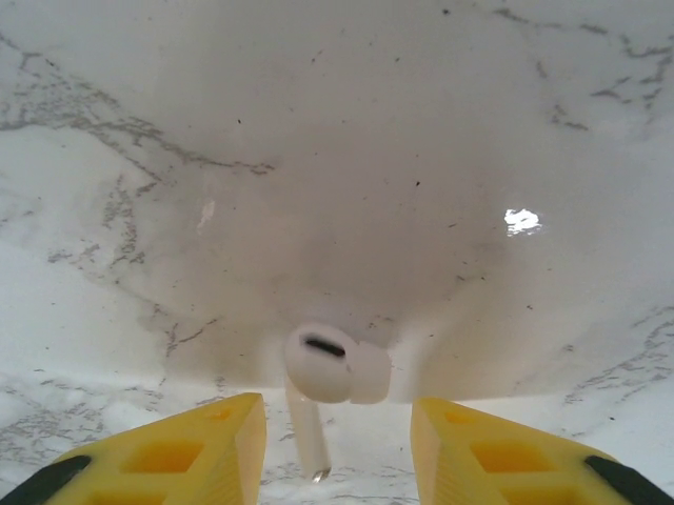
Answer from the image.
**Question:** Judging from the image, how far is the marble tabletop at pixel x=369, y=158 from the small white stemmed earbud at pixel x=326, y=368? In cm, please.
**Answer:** About 4.8 centimetres.

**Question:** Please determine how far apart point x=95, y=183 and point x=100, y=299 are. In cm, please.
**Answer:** About 2.8 centimetres.

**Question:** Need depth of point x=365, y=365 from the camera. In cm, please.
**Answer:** About 9.2 centimetres.

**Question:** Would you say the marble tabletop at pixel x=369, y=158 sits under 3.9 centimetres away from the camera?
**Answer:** No.

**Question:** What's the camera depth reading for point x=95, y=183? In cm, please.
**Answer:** About 7.5 centimetres.

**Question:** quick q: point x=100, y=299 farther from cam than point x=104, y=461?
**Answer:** Yes.

